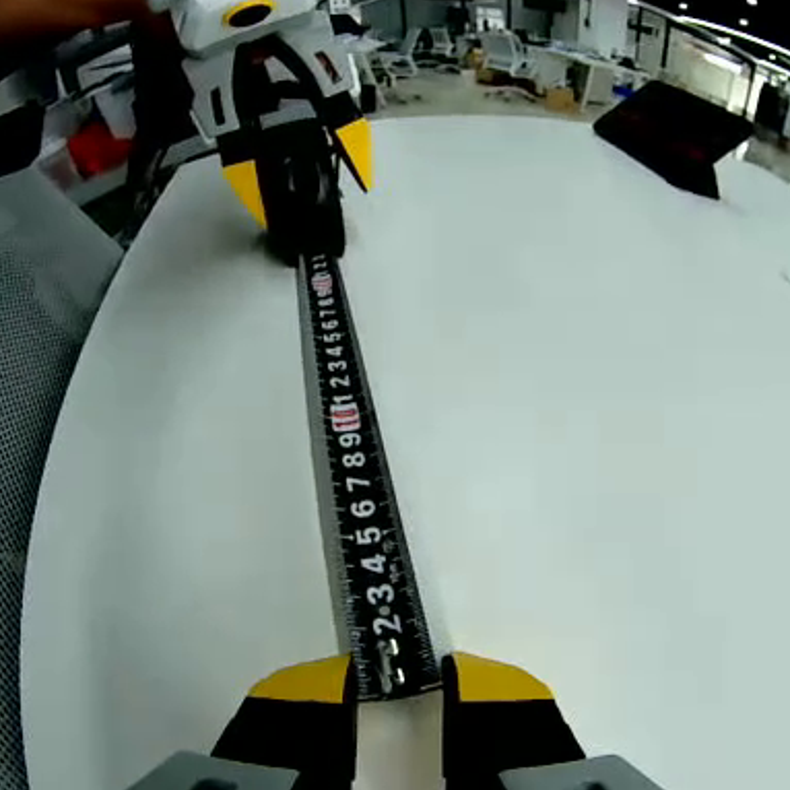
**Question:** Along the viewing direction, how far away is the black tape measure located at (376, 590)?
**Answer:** From where the picture was taken, the black tape measure located at (376, 590) is about 129 mm away.

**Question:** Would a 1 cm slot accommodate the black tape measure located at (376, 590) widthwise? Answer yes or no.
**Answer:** no

